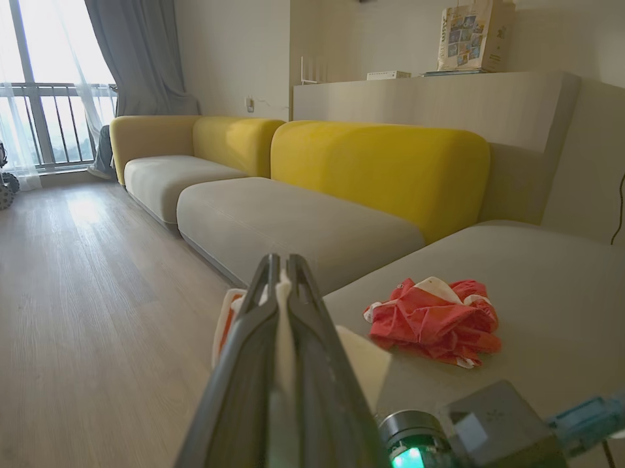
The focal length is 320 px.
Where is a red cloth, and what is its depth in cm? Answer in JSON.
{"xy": [434, 327], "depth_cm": 46.1}
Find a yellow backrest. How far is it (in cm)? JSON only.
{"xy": [408, 170], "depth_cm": 119.2}
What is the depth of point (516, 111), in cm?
114.0
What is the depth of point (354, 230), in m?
1.03
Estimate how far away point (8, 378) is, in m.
0.88
